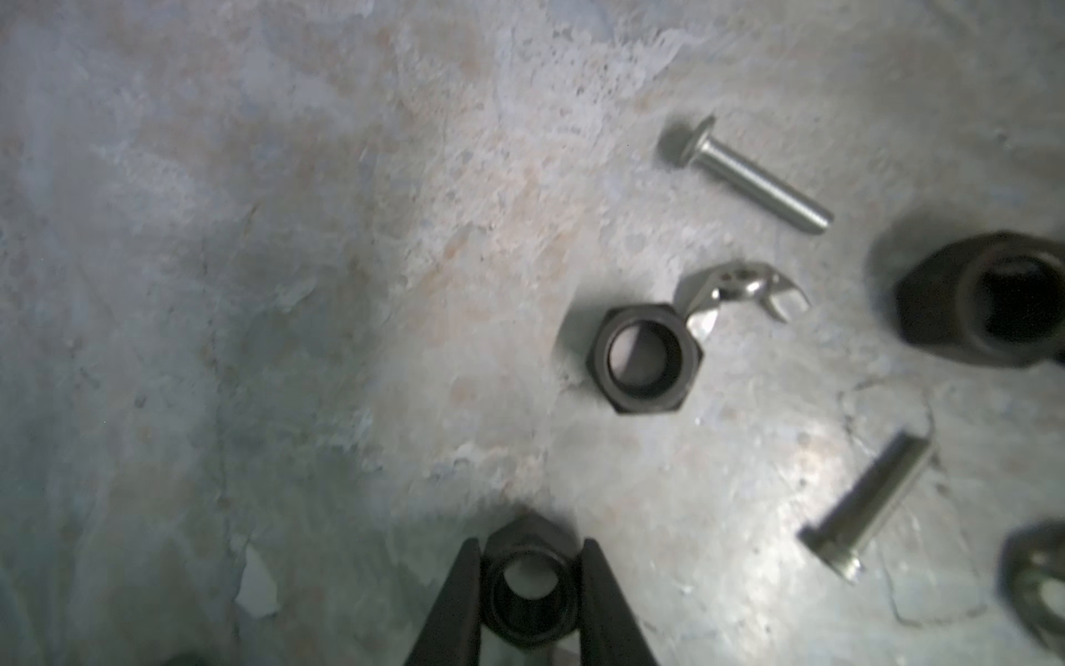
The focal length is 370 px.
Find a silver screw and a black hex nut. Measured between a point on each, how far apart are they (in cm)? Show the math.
Silver screw: pixel (863, 501), depth ≈ 8.9 cm
Black hex nut: pixel (521, 533), depth ≈ 8.6 cm
Gap in the image plane ≈ 8.2 cm
Depth gap = 8.9 - 8.6 = 0.3 cm
Distance = √(gap in the image plane² + depth gap²) = √(8.2² + 0.3²) = 8.2 cm
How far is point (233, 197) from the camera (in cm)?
11.4
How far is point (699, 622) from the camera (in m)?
0.098
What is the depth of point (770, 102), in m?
0.089
